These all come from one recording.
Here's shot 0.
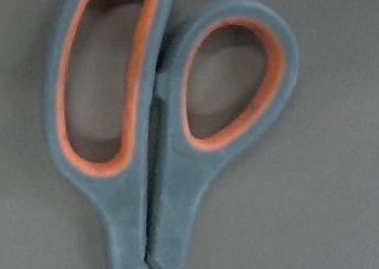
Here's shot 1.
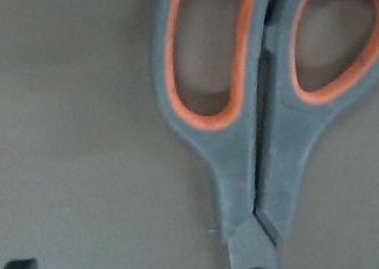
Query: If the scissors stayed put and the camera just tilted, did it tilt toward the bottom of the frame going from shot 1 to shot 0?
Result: no
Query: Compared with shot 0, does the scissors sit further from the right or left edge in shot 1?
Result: left
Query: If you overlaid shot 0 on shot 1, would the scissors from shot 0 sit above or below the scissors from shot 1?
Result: below
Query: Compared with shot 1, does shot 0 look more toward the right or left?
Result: right
